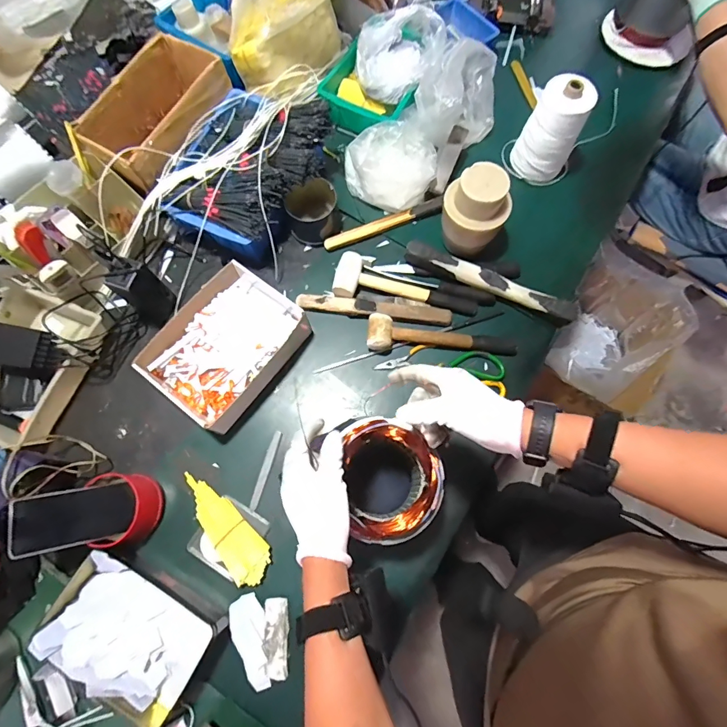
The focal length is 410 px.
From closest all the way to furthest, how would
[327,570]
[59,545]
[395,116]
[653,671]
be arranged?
[653,671] → [327,570] → [59,545] → [395,116]

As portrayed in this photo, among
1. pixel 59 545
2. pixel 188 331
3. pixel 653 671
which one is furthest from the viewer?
pixel 188 331

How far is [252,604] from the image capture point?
23.94 inches

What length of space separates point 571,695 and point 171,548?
585 millimetres

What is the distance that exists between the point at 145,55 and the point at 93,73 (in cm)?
28.5

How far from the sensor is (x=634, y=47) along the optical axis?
937 millimetres

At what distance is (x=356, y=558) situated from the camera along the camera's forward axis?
61.2cm

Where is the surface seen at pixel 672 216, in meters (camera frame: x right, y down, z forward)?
(0.849, -0.403, 1.116)

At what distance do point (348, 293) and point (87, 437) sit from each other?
1.669 feet

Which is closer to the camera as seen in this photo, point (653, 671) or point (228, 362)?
point (653, 671)

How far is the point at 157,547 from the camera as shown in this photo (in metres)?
0.64

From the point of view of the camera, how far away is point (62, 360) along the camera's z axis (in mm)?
674

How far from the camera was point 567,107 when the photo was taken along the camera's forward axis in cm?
70.2

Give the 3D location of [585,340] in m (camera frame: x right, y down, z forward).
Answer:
(0.692, -0.072, 1.263)

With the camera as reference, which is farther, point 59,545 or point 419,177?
point 419,177

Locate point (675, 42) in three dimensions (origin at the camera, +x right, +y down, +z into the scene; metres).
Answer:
(0.701, -0.721, 0.911)

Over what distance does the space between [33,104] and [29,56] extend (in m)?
0.14

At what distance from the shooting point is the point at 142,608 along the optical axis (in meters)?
0.59

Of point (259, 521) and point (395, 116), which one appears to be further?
point (395, 116)

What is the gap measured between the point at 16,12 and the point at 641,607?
147.5 centimetres

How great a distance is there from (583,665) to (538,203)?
2.586 ft

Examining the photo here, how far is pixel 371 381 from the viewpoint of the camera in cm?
71.9

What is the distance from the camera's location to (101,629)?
0.57m
